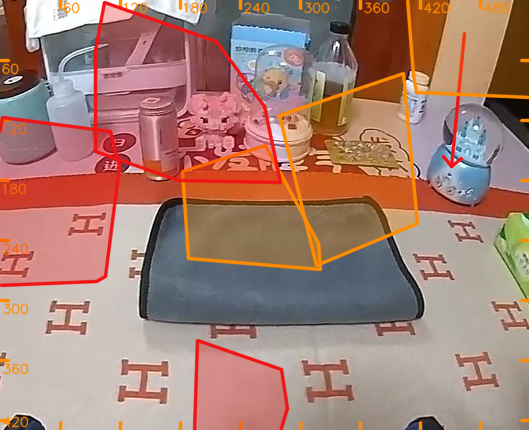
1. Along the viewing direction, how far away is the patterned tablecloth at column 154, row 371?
36.7 centimeters
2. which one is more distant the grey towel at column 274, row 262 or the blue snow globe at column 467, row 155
the blue snow globe
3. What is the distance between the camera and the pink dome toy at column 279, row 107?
63.4 centimeters
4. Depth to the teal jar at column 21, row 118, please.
57.3 centimeters
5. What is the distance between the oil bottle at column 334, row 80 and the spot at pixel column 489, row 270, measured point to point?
37.3 centimeters
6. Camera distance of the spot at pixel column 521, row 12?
251.0 centimeters
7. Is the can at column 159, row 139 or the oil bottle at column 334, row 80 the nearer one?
the can
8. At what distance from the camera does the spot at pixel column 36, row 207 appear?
53.7 centimeters
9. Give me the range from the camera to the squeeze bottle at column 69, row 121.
59.1 centimeters
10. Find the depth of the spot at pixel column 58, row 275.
44.6 centimeters
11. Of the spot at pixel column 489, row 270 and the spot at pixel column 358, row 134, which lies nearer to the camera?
the spot at pixel column 489, row 270
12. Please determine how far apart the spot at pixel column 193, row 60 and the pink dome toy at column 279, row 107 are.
17.2 centimeters
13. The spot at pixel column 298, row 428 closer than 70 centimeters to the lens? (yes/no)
yes
